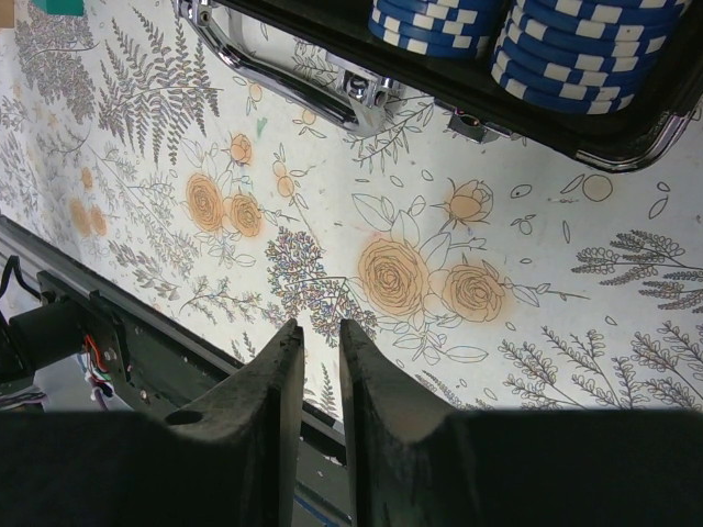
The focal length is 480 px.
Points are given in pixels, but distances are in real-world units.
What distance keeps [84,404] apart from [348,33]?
0.622m

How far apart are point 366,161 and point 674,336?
137 mm

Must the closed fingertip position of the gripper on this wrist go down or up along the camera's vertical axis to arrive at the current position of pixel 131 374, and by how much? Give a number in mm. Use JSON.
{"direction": "down", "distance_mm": 95}

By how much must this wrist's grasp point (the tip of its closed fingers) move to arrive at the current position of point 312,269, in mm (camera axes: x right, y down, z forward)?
(-13, -17, 116)

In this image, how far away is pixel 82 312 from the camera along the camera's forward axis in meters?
0.492

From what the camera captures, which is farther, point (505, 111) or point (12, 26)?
point (12, 26)

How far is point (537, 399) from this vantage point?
20.4 centimetres

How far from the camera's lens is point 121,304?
44.2 cm

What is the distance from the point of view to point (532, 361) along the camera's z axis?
7.89 inches

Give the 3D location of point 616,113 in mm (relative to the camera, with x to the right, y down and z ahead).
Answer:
(69, -39, 127)

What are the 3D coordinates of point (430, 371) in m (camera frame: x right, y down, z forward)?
(0.038, 0.053, 0.236)

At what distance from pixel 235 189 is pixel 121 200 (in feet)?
0.507

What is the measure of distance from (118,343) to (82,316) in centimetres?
7.1

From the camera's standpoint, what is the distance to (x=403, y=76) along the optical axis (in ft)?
0.506

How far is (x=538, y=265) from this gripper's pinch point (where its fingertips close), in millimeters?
91

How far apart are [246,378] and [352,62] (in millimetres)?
123

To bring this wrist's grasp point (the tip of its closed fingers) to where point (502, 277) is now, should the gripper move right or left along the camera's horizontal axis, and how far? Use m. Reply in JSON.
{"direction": "right", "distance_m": 0.071}

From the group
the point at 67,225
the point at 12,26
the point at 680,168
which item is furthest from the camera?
the point at 67,225

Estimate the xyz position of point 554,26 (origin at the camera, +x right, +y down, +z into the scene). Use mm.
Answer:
(49, -57, 118)

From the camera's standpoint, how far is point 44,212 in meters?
0.505

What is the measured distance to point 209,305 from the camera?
345mm

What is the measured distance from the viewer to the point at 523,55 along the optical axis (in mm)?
125

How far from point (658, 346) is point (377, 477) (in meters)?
0.148

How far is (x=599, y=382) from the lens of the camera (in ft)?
0.610

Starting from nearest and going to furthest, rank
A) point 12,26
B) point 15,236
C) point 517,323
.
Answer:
point 517,323 < point 12,26 < point 15,236

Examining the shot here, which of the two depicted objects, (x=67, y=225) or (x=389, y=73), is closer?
(x=389, y=73)

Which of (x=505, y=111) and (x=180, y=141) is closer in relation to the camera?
(x=505, y=111)
